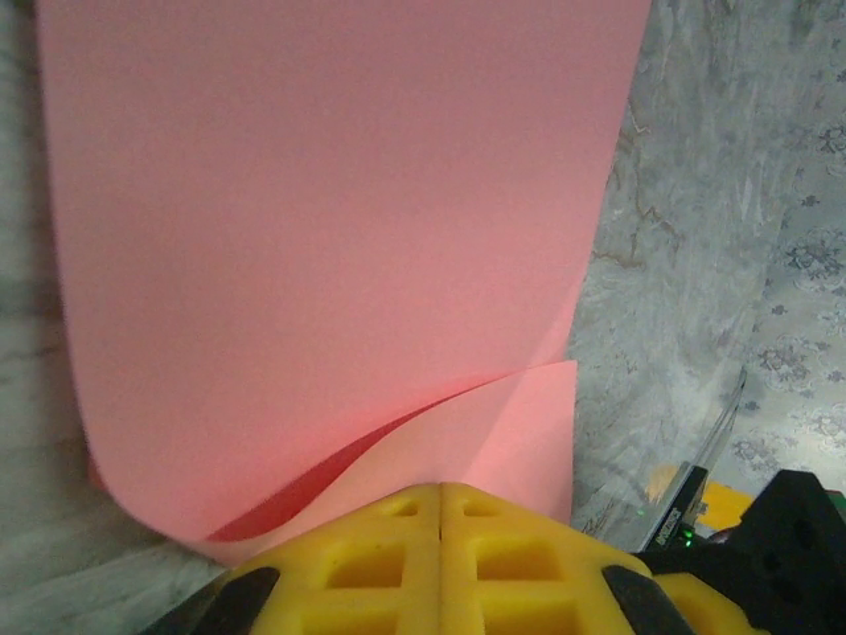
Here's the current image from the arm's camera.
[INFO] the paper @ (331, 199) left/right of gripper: left
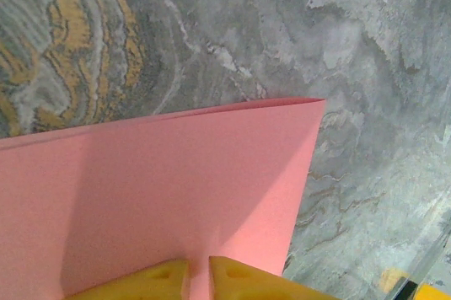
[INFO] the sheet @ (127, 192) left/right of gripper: left
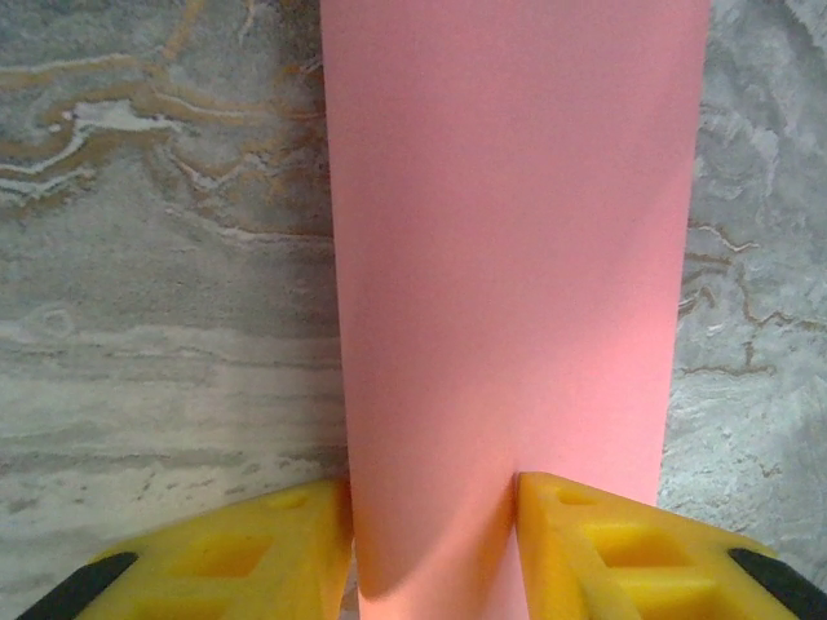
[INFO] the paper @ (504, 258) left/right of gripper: right
